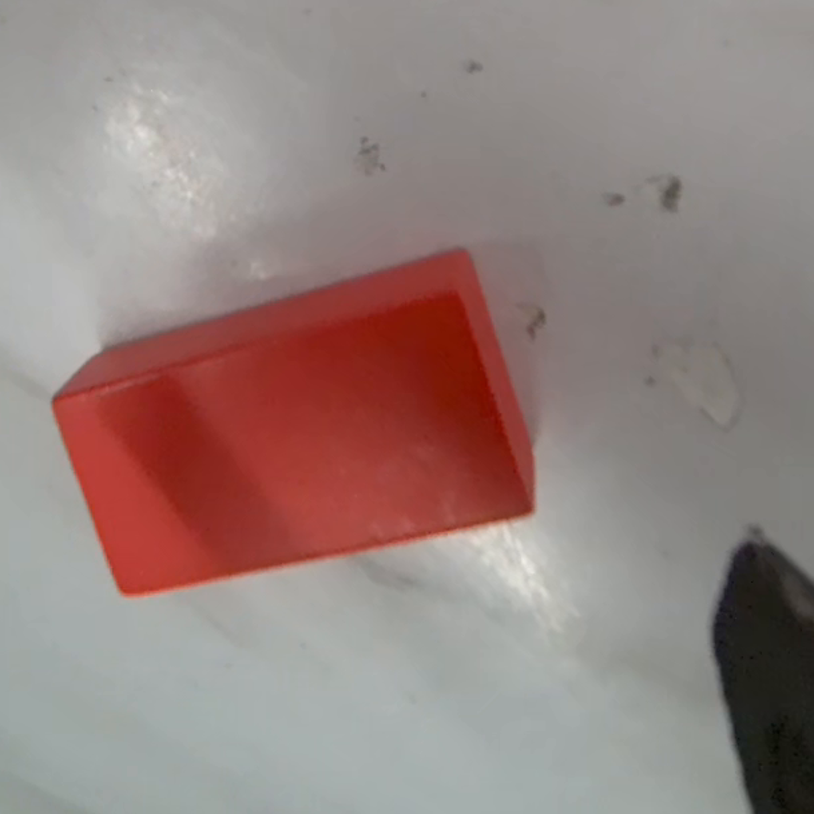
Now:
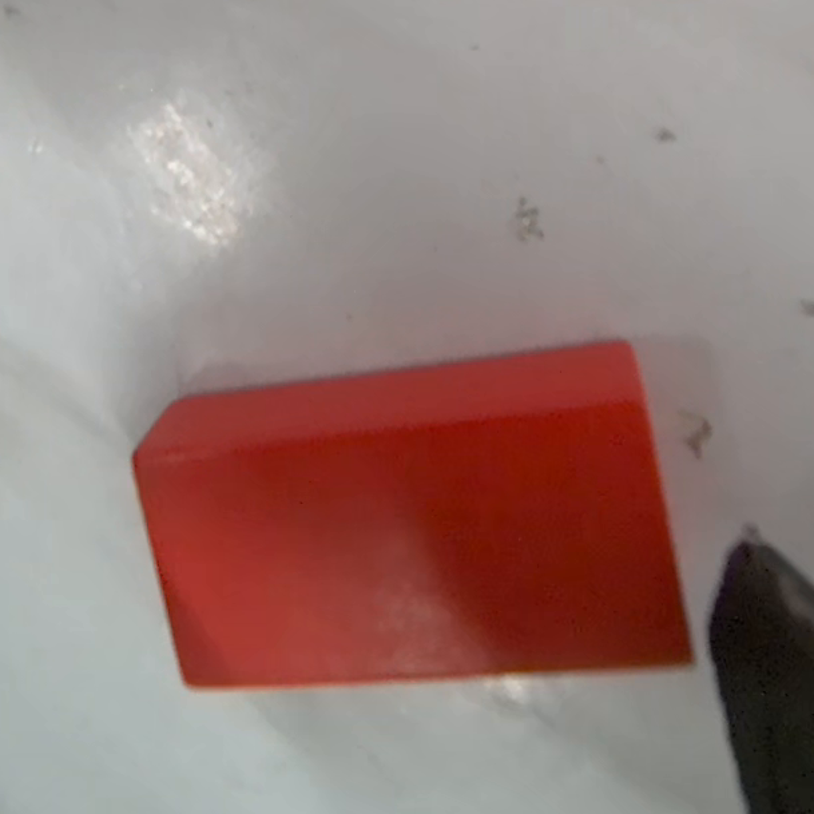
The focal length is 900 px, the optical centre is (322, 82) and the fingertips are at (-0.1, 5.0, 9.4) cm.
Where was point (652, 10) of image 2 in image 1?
out of view
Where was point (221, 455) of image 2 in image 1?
[125, 388]
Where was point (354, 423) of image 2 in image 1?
[233, 346]
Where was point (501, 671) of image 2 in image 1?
[384, 544]
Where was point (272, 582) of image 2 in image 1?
[183, 493]
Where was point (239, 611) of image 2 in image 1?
[159, 522]
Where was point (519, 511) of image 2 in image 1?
[375, 401]
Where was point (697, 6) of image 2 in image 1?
out of view
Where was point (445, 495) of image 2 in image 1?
[314, 396]
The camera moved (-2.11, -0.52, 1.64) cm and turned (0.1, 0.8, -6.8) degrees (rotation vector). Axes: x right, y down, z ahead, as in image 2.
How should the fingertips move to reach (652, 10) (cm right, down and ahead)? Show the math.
Same point in image 1: out of view, so can't triangulate
Estimated depth: about 10.3 cm
Right of the camera = (x - centre x) * depth / focal length = (652 - 322) * 10.3 / 900 = 3.8 cm
Down from the camera = (y - centre y) * depth / focal length = (10 - 82) * 10.3 / 900 = -0.8 cm
From the fingertips = (right, down, depth) - fingertips = (3.8, -0.8, 10.3) - (-0.1, 5.0, 9.4) = (3.9, -5.8, 0.9) cm
Would closing now pinch that exact spot? no
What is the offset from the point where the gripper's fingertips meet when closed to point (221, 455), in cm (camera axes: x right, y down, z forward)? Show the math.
Same point in image 1: (125, 388)
Lens distortion: small
With the camera's turn undone = (125, 388) rotated by (-0.1, -0.8, 6.8) degrees = (77, 364)
Parallax in x = 77 - 221 = -144 px
Pixels from centre = 77 - 322 = -245 px
Depth = (focal length * move right - pixels from centre * move ahead) / parallax = (900 * (-2.11) - (-245) * 1.64) / (-144) = (-1899 - (-401.8)) / (-144) = -1497.2 / (-144) = 10.4 cm
Right of the camera: about -1.2 cm
Down from the camera: about 4.0 cm
From the fingertips = (right, down, depth) - fingertips = (-1.2, 4.0, 10.4) - (-0.1, 5.0, 9.4) = (-1.1, -1.0, 1.0) cm
Would closing now pinch that exact spot? maybe
